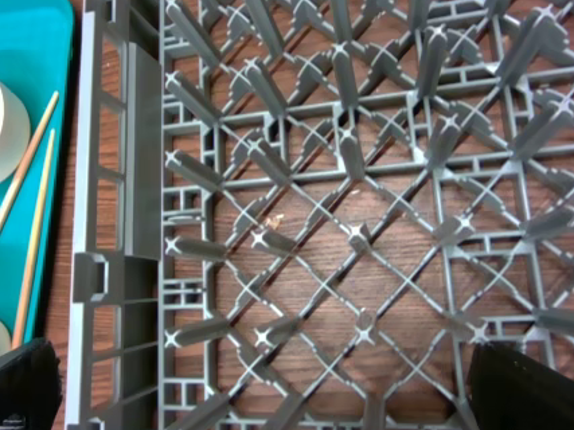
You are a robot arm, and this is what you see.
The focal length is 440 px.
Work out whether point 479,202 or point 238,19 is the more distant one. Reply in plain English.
I'd go with point 238,19.
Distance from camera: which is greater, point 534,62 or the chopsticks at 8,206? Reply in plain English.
That would be the chopsticks at 8,206.
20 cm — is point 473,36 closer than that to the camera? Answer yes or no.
No.
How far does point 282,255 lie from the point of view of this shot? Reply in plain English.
About 29.1 cm from the camera.
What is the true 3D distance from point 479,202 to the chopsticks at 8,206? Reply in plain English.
Looks like 39.1 cm.
